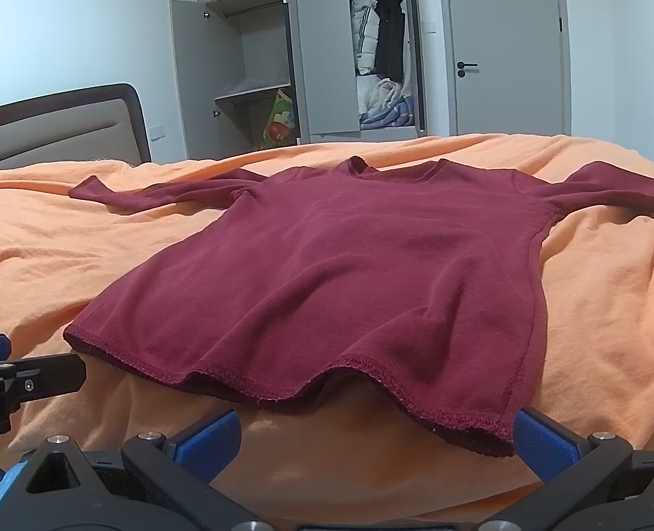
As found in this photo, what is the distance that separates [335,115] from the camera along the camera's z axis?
9.513 feet

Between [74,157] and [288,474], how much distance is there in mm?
2043

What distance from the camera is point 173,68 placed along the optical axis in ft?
8.622

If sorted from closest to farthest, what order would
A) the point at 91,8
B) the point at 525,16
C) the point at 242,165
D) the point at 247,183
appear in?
the point at 247,183 → the point at 242,165 → the point at 91,8 → the point at 525,16

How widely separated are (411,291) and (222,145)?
335.2 cm

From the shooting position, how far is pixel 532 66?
241.2 cm

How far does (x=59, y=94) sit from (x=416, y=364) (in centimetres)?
218.9

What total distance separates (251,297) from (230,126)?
11.243ft

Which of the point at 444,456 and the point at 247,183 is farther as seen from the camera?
the point at 247,183

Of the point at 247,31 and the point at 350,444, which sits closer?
the point at 350,444

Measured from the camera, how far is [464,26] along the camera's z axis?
2441 mm

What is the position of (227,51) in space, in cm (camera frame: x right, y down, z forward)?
(-87.8, -181.3, 318.3)

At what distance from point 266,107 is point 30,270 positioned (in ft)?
11.352

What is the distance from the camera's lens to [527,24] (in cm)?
229.8

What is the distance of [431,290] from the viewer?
8.33 inches

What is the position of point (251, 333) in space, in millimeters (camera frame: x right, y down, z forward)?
(-39, 34, 211)

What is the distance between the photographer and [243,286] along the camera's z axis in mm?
261

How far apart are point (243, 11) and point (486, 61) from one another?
6.750 ft

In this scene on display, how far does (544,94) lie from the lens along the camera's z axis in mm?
2465

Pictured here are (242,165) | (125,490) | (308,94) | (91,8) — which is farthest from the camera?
(308,94)

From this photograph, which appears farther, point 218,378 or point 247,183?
point 247,183

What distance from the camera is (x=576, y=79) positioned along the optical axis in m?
2.341

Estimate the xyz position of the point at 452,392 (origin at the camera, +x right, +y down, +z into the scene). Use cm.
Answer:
(5.0, 5.0, 15.8)
